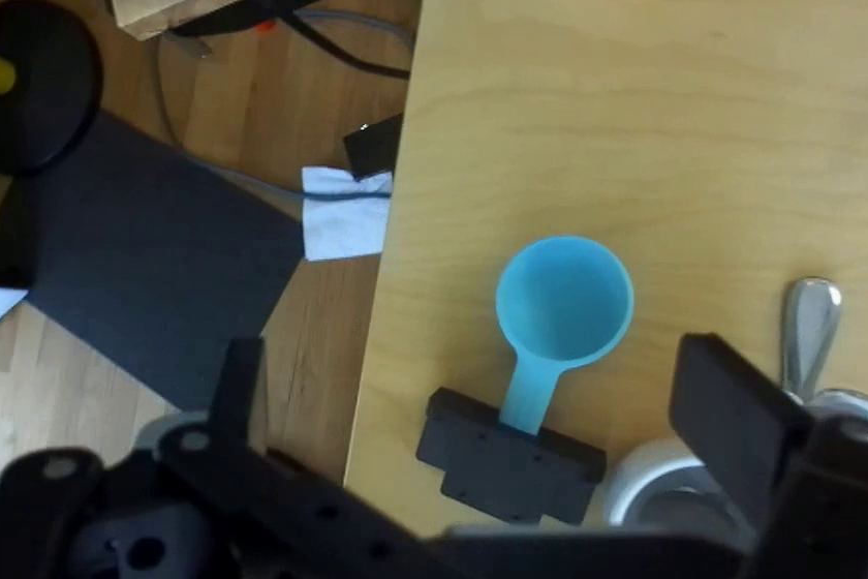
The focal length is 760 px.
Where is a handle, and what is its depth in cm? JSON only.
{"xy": [536, 374], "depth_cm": 41.4}
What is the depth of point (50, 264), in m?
1.437
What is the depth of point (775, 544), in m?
0.083
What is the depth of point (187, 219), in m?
1.350
